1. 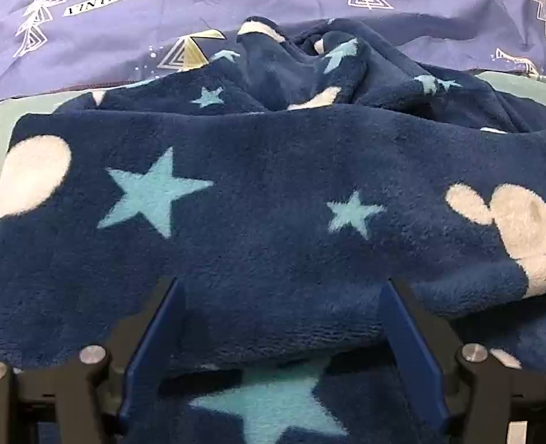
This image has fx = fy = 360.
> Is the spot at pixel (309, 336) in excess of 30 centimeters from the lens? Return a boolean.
false
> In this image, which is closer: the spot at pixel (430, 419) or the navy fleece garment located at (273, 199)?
the spot at pixel (430, 419)
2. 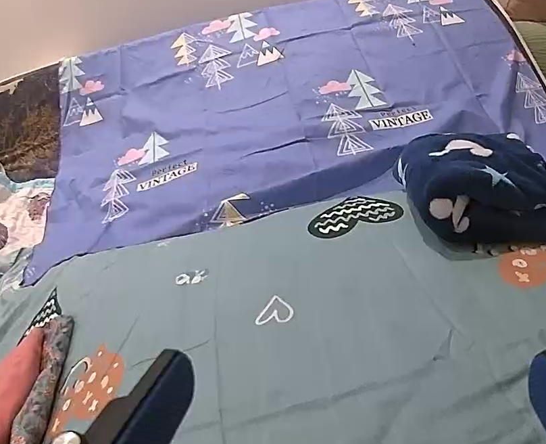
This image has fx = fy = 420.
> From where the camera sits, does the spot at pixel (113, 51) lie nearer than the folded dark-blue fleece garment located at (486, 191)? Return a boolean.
false
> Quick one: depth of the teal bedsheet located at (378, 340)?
36.8 centimeters
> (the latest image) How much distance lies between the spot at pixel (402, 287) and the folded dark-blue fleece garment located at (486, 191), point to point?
15.9 centimeters
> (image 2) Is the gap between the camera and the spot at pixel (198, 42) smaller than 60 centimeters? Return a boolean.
false
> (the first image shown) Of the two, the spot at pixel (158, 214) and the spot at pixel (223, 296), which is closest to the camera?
the spot at pixel (223, 296)
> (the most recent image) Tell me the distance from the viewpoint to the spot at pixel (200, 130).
108.2 centimeters
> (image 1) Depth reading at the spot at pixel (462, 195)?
16.0 centimeters
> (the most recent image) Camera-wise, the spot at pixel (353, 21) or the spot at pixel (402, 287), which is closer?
the spot at pixel (402, 287)
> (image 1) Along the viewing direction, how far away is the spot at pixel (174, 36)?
41.7 centimeters
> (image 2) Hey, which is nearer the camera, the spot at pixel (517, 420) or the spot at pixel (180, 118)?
the spot at pixel (517, 420)
